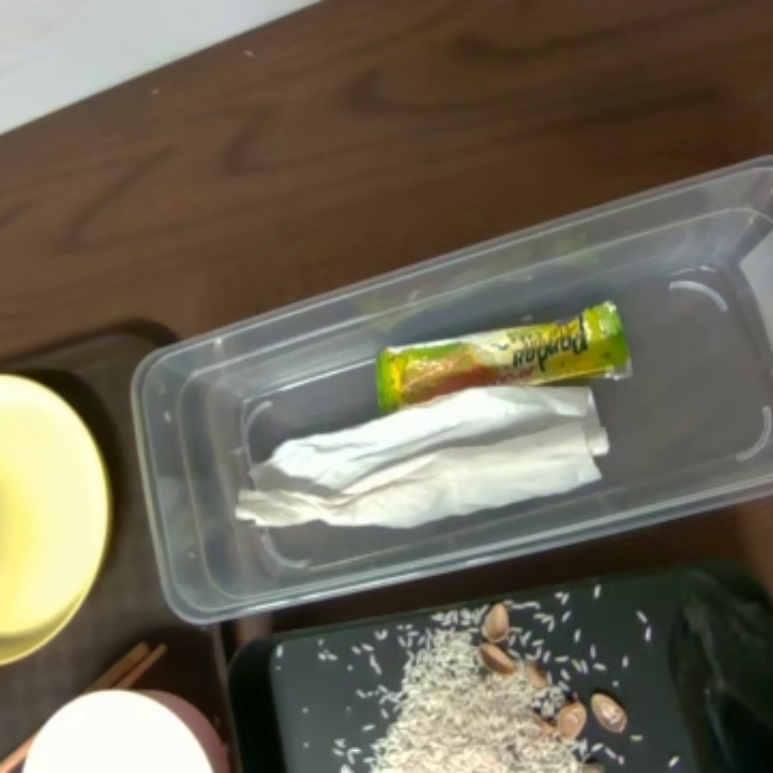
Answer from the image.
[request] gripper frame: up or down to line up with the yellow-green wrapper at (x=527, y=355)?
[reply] down
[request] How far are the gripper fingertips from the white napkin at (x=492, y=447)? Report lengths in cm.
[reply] 27.8
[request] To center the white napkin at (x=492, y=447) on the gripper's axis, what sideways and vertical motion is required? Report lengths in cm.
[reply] 8.8 to the right and 10.7 down
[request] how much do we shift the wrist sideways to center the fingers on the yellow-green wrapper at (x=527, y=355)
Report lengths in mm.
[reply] 108 to the right
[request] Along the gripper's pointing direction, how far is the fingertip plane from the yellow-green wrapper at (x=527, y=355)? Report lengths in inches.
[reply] 10.6
